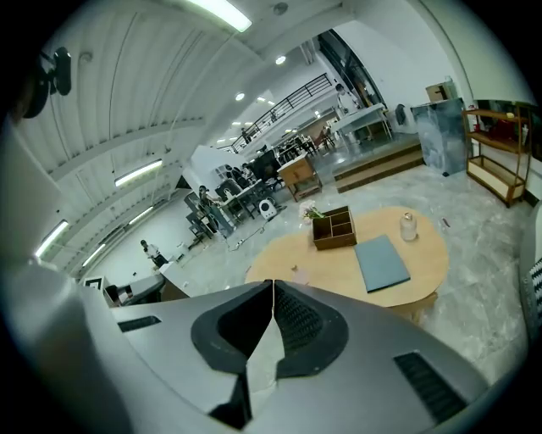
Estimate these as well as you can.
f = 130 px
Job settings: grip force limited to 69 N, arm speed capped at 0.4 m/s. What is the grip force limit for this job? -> 69 N
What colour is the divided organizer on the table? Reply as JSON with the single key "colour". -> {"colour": "brown"}
Along the viewing direction, how far away is the spot at [273, 212]? -> 8.6 ft from the camera.
If you measured straight from the container seen at [300, 275] to the spot at [258, 185] with a ruler, what would you get? -> Close to 8.6 ft.
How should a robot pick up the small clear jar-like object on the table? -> Grip its sides gently, keep upright
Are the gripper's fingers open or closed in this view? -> Closed, with the tips together
Next, the distance between the spot at [218, 253] and the spot at [297, 204]. -> That's roughly 7.0 ft.
Estimate depth: the container seen at [300, 275]. -> Depth: 1.6 ft.
